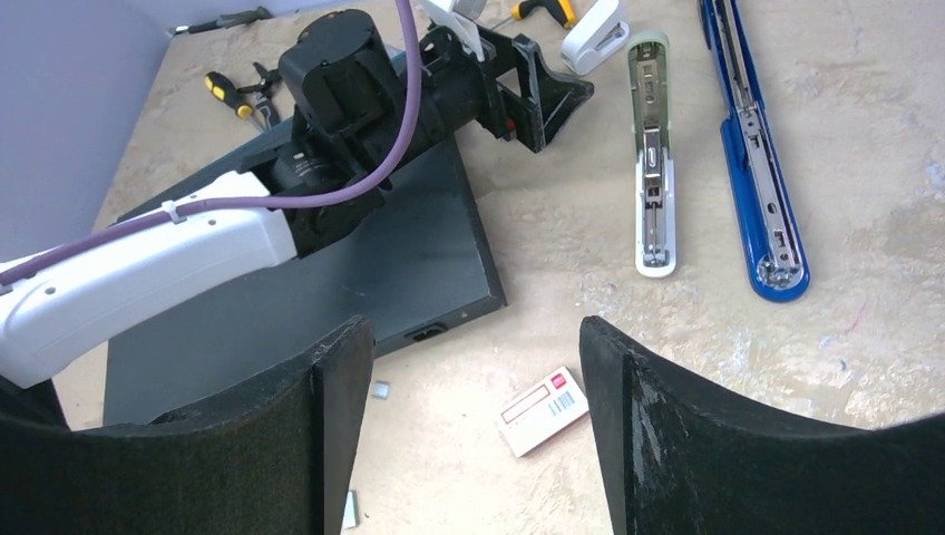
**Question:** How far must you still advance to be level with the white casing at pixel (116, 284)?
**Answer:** around 3.8 inches

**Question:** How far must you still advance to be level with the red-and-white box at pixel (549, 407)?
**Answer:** around 2.7 inches

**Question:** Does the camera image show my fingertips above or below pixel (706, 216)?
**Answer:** below

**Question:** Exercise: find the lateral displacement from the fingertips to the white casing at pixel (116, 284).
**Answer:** 8.7 inches to the left

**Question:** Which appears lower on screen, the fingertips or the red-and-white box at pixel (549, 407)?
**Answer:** the red-and-white box at pixel (549, 407)

